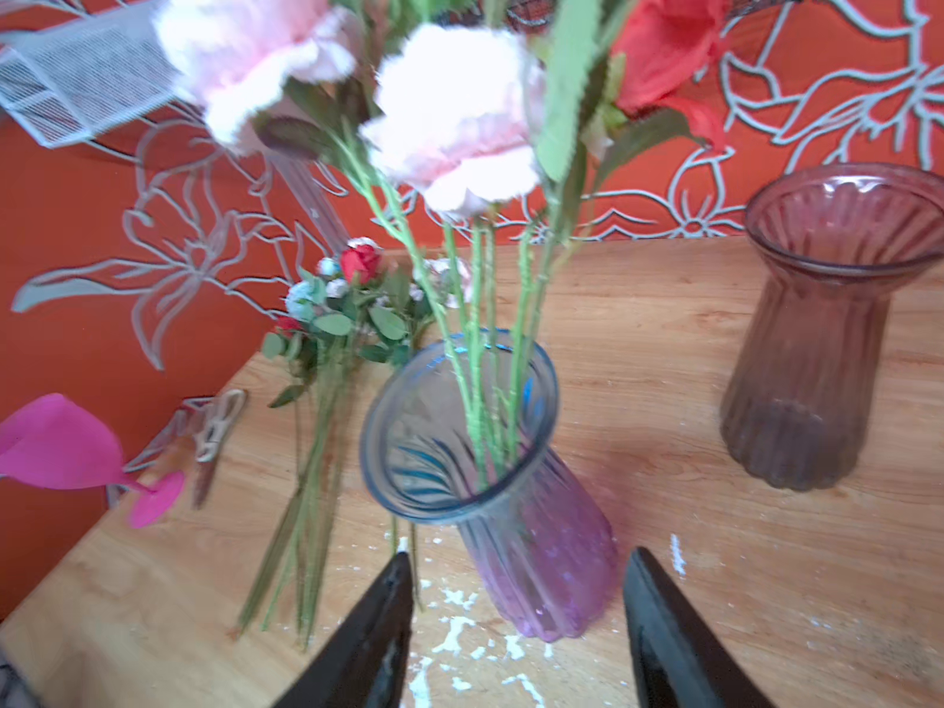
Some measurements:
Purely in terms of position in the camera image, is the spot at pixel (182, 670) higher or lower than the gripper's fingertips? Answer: lower
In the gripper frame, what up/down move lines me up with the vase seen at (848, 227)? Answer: up: 0.039 m
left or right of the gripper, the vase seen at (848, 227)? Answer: right
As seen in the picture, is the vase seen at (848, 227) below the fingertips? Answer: no
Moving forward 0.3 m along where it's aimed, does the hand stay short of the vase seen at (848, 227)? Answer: no
